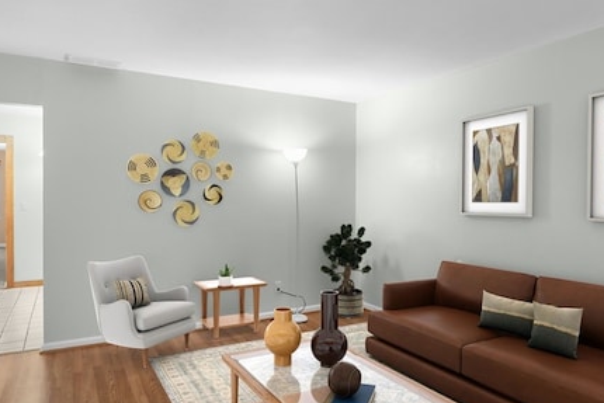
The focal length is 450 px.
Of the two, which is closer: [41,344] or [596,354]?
[596,354]

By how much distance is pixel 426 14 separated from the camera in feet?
10.0

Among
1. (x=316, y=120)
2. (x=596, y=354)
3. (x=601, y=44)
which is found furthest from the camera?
(x=316, y=120)

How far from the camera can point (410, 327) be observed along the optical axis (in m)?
3.26

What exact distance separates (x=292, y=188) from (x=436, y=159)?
5.53 feet

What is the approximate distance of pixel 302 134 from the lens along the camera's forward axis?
17.6 ft

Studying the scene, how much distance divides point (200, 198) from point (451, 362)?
2968 mm

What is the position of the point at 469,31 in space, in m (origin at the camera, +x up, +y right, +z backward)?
(1.25, 1.24, -3.32)

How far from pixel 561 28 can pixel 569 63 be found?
0.91 feet

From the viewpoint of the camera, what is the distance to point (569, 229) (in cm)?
325

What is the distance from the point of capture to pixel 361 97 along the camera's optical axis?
5.40 metres

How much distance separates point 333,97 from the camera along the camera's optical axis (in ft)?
17.8

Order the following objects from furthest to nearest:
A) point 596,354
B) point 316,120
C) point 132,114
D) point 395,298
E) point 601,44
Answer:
1. point 316,120
2. point 132,114
3. point 395,298
4. point 601,44
5. point 596,354

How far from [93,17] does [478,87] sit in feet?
10.3

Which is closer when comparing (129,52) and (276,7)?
(276,7)

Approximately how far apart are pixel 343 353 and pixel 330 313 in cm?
23

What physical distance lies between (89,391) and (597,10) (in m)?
4.29

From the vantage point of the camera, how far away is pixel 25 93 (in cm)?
403

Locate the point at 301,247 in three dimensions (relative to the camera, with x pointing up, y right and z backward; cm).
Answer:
(-56, 0, -532)

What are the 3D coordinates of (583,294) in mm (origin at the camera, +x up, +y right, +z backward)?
(-611, 1854, -2846)

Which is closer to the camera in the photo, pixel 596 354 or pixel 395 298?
pixel 596 354

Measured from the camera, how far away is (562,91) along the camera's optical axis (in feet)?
11.0

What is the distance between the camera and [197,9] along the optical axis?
3.03 metres
